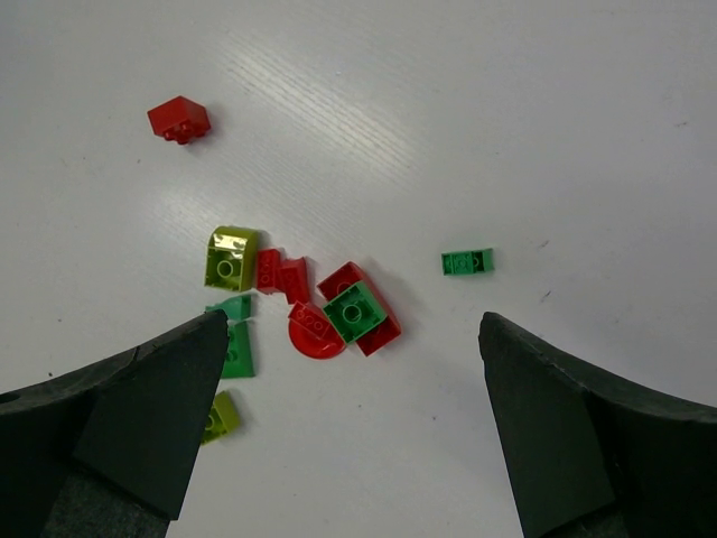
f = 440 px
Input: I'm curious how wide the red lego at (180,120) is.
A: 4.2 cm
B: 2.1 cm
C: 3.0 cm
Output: A
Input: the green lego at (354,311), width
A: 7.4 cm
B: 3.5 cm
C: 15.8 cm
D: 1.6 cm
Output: B
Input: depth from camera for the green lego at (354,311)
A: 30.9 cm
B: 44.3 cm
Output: A
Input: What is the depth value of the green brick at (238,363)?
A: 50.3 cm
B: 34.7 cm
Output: B
